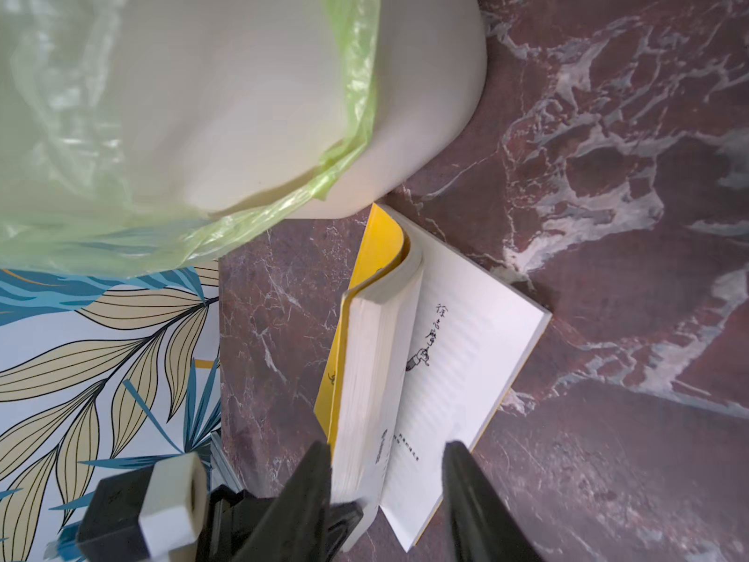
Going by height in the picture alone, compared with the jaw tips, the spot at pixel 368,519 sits lower.
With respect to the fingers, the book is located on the right.
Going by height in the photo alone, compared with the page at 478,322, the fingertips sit lower.
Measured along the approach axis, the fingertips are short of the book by 116 millimetres.
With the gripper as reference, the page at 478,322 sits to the right.
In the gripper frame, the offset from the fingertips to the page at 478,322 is 56 millimetres right, 22 millimetres down and 98 millimetres forward.
